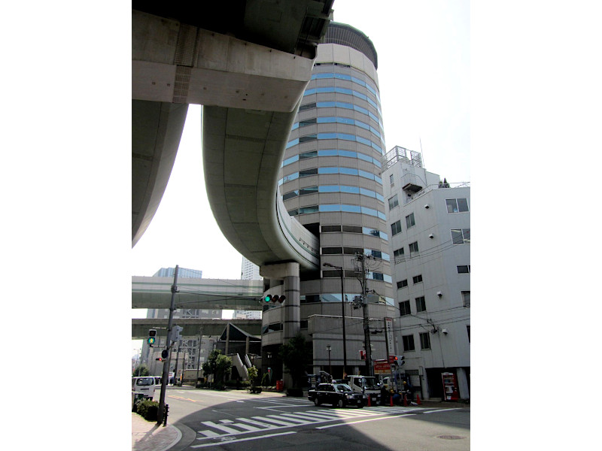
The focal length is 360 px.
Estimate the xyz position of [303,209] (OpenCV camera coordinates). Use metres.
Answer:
(0.41, -2.49, 55.25)

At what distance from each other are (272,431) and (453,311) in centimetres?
2792

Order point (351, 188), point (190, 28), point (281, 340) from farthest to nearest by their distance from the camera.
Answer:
point (351, 188) → point (281, 340) → point (190, 28)

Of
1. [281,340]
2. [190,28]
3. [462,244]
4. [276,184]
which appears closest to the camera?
[190,28]

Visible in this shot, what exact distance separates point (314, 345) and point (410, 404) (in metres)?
16.3

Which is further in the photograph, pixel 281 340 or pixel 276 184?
pixel 281 340

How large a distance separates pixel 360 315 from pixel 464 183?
23.1 meters

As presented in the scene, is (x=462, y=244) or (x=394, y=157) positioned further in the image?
(x=394, y=157)

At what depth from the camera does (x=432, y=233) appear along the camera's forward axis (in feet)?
132

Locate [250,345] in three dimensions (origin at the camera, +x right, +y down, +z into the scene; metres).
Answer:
(-8.86, 20.94, 62.66)

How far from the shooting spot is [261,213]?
28.3 meters

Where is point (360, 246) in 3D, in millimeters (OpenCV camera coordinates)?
(8819, 3161, 52938)

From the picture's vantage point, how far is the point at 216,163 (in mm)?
21859

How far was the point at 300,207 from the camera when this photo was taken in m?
55.6

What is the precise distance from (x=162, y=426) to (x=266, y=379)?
3547 cm

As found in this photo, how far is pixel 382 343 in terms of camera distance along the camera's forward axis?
148 feet

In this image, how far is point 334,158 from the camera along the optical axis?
56594mm

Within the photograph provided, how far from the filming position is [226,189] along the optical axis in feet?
81.0

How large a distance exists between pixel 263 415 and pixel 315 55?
16.5 meters

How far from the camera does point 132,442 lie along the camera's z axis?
36.2 ft

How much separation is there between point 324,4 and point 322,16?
0.44 metres

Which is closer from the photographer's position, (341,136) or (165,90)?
(165,90)

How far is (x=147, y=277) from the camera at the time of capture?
64688mm
